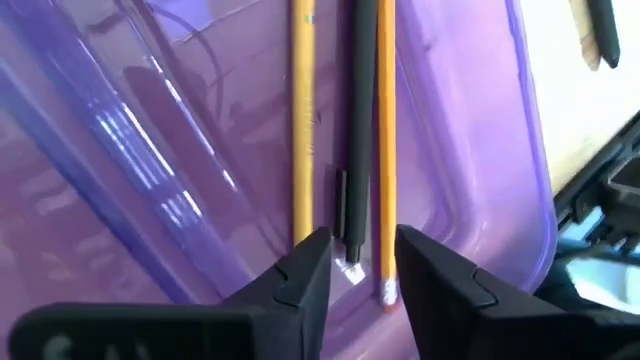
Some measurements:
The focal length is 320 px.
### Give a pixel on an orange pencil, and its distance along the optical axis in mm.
<386, 119>, 140 mm

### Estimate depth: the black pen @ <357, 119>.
132 mm

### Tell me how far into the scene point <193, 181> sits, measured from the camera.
112 mm

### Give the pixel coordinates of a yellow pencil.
<303, 119>

